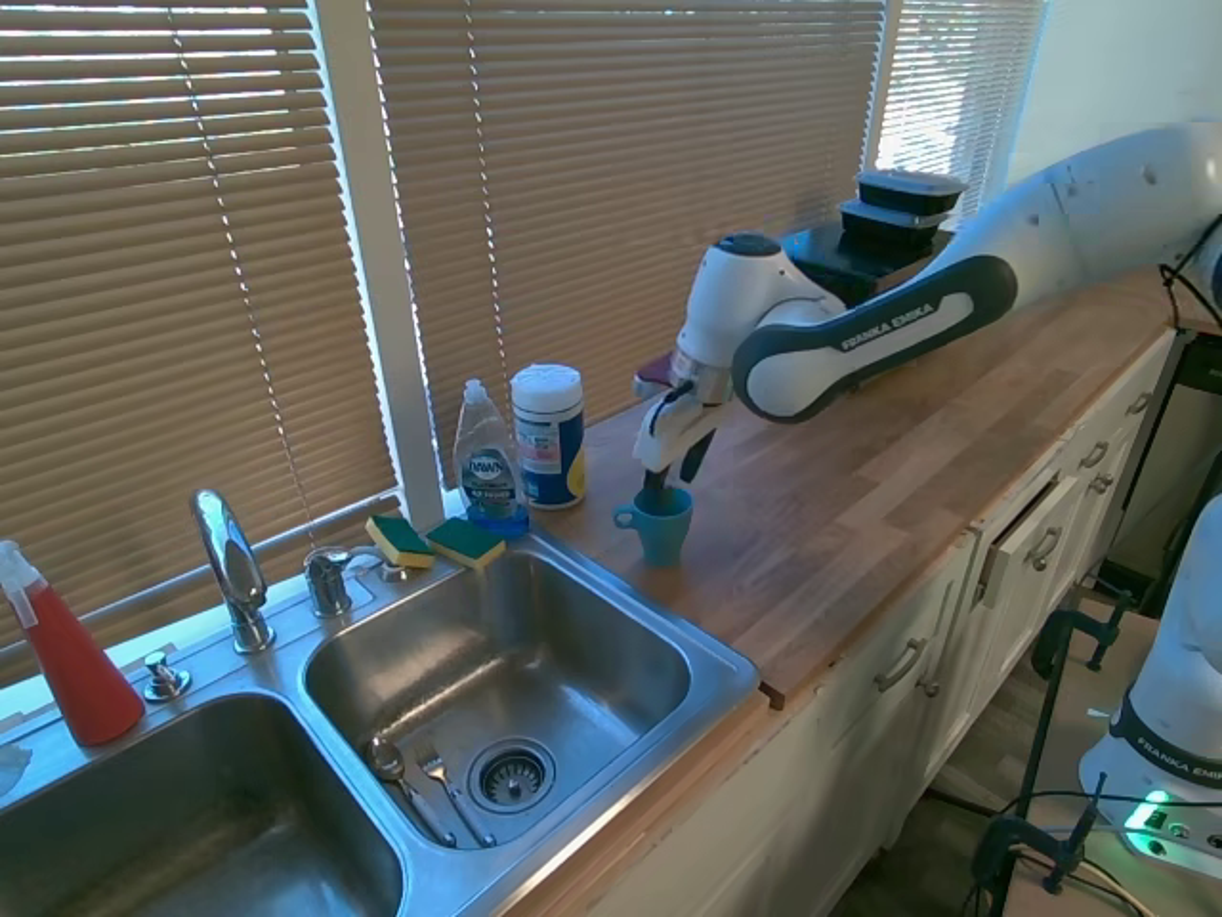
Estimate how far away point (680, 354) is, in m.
0.86
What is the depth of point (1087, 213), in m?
0.62
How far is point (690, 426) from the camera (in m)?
0.89
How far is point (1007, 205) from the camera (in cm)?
65.7
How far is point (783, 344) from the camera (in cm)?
71.4
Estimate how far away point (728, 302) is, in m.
0.79
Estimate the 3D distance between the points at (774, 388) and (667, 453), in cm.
18.5
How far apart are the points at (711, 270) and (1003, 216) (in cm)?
26.9
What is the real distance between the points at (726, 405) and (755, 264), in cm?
22.7
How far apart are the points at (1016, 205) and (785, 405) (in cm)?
25.4
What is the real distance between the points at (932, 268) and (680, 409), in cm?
29.5
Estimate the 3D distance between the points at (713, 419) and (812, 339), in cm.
25.3
